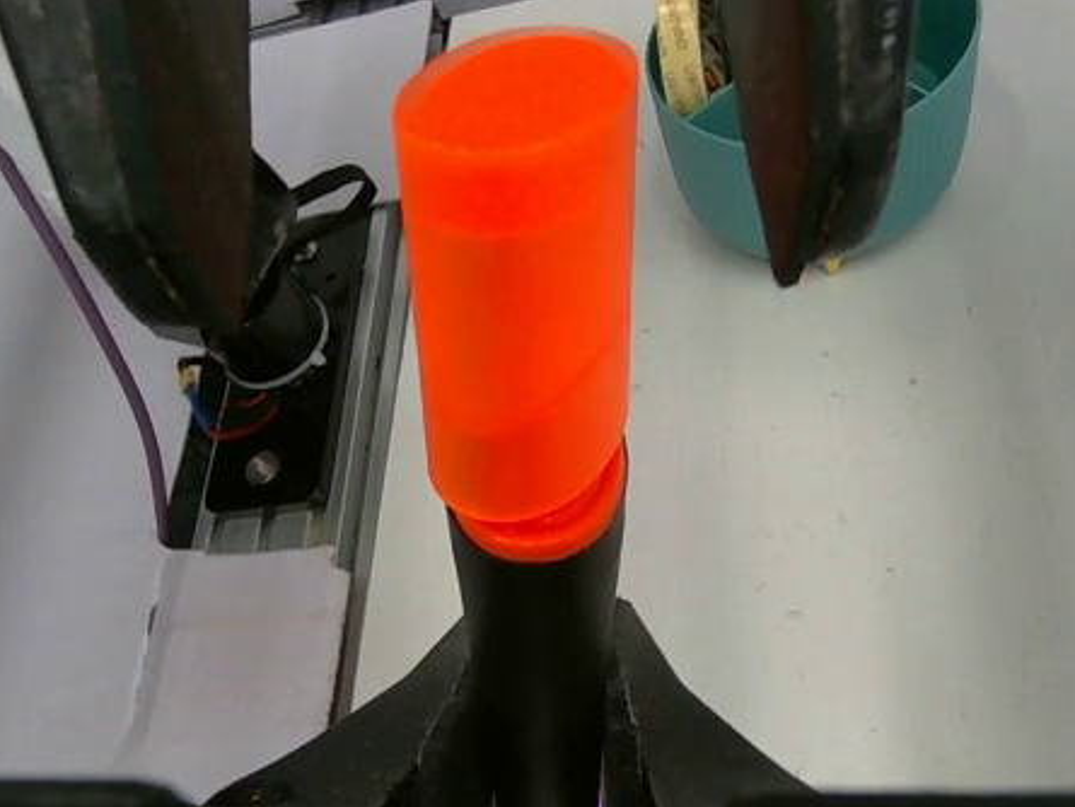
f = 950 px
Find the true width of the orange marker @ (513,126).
The orange marker @ (513,126): about 16 mm.
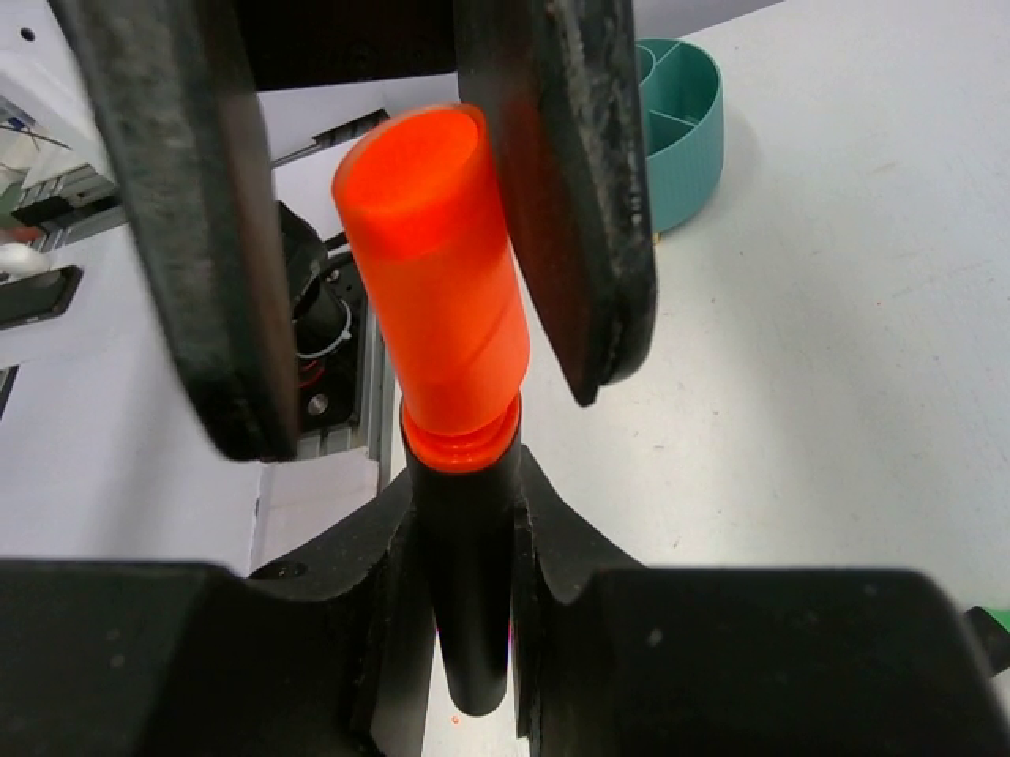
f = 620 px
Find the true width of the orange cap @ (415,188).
The orange cap @ (415,188): about 17 mm.
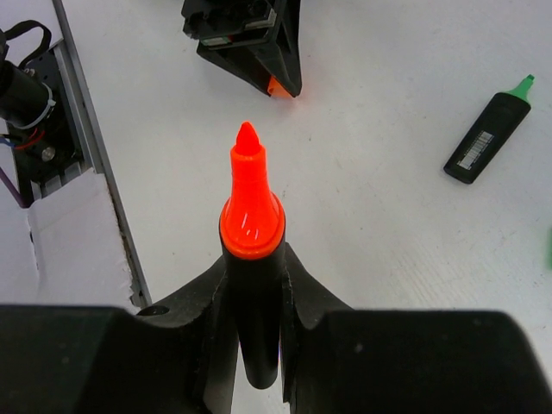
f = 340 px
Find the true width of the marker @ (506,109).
The marker @ (506,109): about 26 mm.
